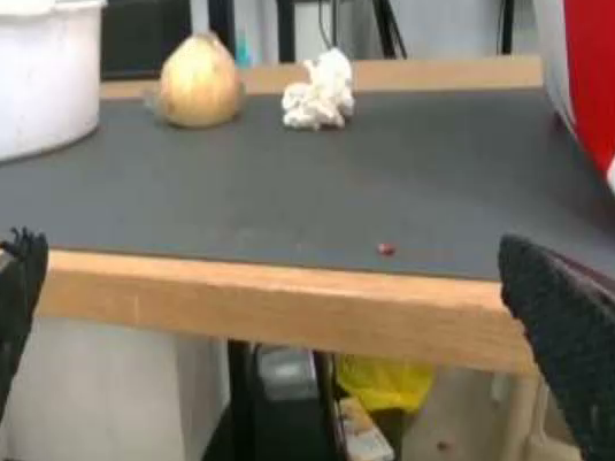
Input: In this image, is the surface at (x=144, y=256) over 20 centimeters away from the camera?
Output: Yes
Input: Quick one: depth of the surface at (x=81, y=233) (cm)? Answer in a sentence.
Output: The distance from the camera to the surface at (x=81, y=233) is 31.9 centimeters.
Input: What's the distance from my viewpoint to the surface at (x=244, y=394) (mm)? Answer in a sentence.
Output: From the viewpoint of this photo, the surface at (x=244, y=394) is 1331 millimeters away.
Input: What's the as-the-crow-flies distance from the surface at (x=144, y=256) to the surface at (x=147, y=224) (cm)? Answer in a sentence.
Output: In the real scene, the surface at (x=144, y=256) and the surface at (x=147, y=224) are separated by 3.5 centimeters, point to point.
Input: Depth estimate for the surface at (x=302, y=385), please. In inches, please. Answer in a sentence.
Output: From the lens, the surface at (x=302, y=385) is about 57.4 inches away.
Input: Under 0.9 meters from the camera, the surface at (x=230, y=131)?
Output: Yes
